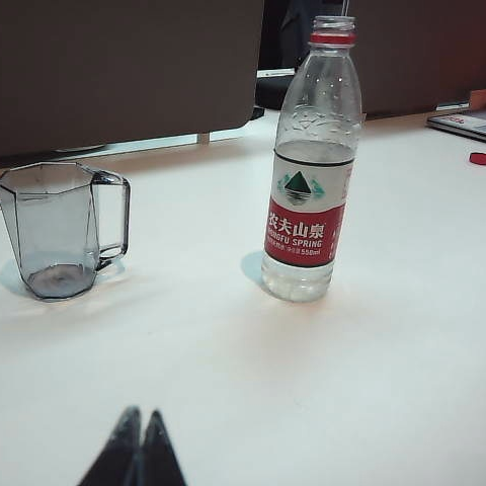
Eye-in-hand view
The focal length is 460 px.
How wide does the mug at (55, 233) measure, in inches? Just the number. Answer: 4.2
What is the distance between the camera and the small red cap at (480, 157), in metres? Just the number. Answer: 0.781
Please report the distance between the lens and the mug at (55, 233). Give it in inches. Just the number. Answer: 14.8
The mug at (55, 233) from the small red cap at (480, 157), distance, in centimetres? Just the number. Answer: 73.9
